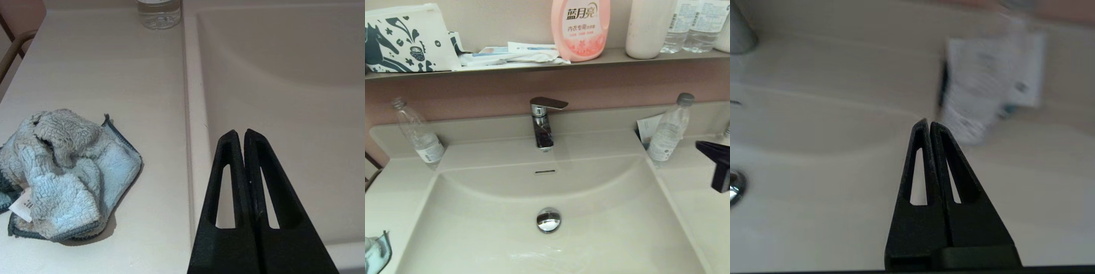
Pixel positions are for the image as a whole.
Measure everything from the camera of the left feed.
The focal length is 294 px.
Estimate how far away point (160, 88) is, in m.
0.376
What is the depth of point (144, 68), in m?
0.402
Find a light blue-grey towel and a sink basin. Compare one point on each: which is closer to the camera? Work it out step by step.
Light blue-grey towel: pixel (57, 174), depth ≈ 23.5 cm
Sink basin: pixel (310, 167), depth ≈ 33.8 cm
Depths: 23.5 < 33.8
Answer: light blue-grey towel
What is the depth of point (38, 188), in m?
0.213
